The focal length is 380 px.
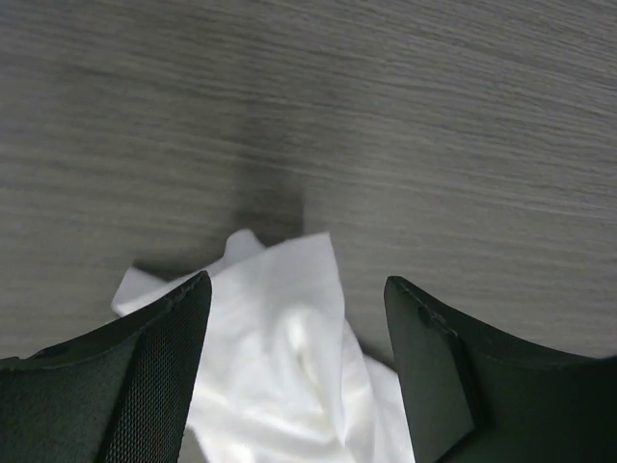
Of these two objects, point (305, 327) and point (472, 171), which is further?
point (472, 171)

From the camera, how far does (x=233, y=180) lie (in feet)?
0.63

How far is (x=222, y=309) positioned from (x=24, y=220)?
103 millimetres

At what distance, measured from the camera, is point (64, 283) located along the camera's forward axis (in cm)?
19.0

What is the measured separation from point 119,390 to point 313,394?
141 mm

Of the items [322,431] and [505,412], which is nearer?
[505,412]

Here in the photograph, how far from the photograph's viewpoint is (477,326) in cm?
9.2

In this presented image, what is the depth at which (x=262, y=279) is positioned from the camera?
0.18 m

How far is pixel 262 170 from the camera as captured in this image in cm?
19.3

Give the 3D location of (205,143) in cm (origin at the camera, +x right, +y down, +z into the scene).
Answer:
(-5.0, -4.4, 18.4)

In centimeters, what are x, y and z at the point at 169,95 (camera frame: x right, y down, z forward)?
(-6.5, -6.4, 17.4)

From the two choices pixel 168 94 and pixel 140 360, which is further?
pixel 168 94

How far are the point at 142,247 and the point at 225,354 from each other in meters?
0.07

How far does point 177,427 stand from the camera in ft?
0.35

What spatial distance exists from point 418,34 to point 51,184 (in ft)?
0.63

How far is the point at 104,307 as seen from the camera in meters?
0.20

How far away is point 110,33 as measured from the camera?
162 mm
